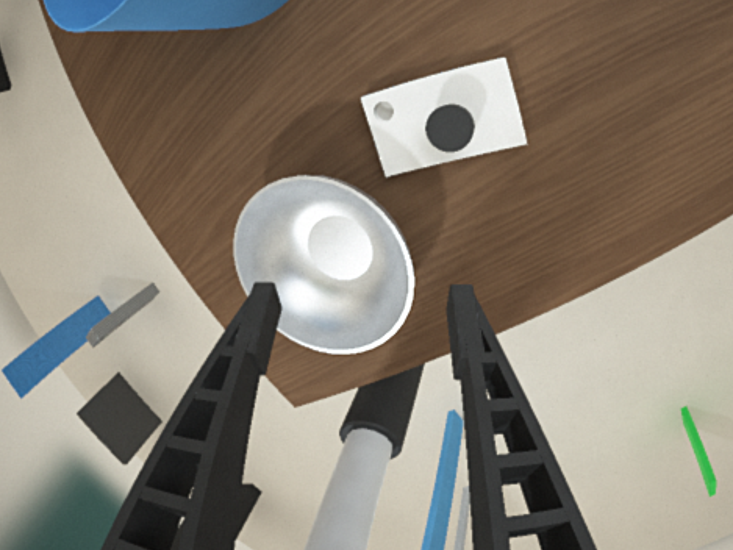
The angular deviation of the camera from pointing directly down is 33°.
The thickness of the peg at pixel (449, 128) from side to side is 36 mm.
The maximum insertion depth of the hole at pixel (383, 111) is 11 mm.
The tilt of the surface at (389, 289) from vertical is 42°.
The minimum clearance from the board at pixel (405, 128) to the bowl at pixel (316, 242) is 23 mm.
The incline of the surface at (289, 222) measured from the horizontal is 37°.
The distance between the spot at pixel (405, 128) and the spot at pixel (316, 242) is 148 mm.
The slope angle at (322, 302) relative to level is 43°.
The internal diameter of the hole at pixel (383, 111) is 17 mm.
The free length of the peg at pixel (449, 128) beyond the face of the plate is 26 mm.
